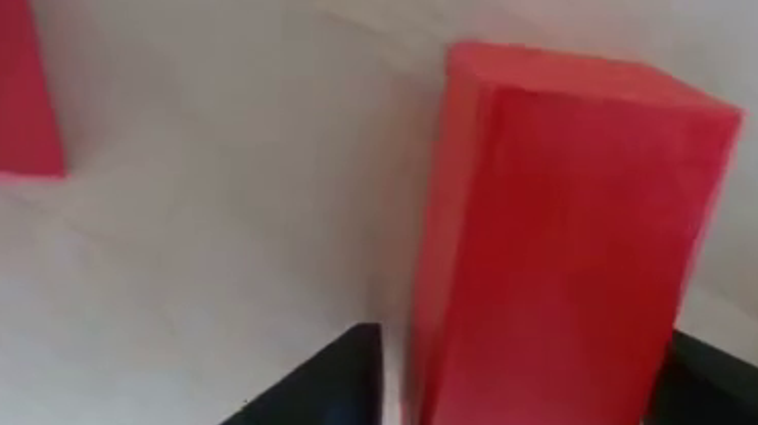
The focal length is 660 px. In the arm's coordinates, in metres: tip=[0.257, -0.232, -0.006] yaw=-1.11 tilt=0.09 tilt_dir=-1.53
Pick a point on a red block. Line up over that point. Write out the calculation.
Red block: at (556, 268)
Where the gripper would land: (504, 354)
Error right in the image: about 0.001 m
Error up in the image: about 0.026 m
Image right, in the arm's axes = (cos(yaw), sin(yaw)) = (cos(-1.11), sin(-1.11)) = (0.445, -0.896)
Image up, in the arm's axes = (-sin(yaw), cos(yaw)) = (0.896, 0.445)
Move = error right * image right + error up * image up = 0.001 * (0.445, -0.896) + 0.026 * (0.896, 0.445) = (0.024, 0.011) m
Target = tip + move = (0.257, -0.232) + (0.024, 0.011) = (0.281, -0.221) m
Distance to move = sqrt(0.024^2 + 0.011^2) = 0.026 m
Lined up already (within 0.02 m)? 0.026 >= 0.02, so no
